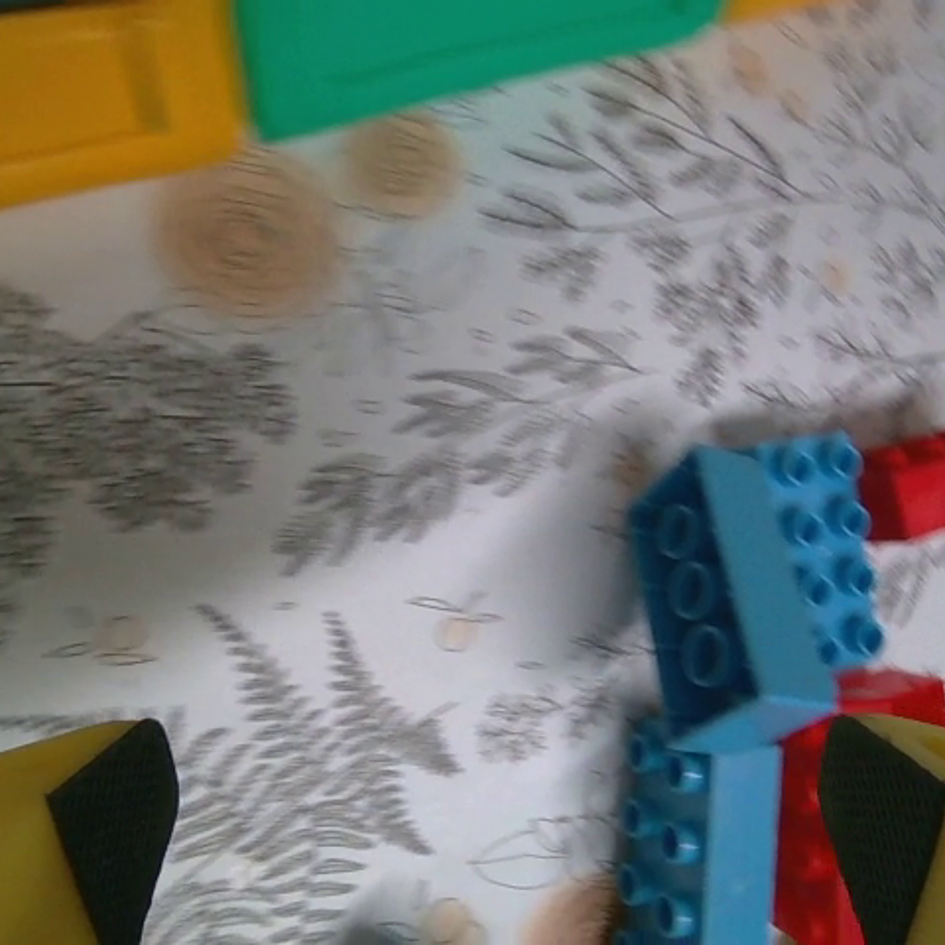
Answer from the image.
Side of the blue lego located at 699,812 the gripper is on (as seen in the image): left
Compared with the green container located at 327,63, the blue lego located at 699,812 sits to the right in the photo.
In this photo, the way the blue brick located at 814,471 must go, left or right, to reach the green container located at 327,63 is left.
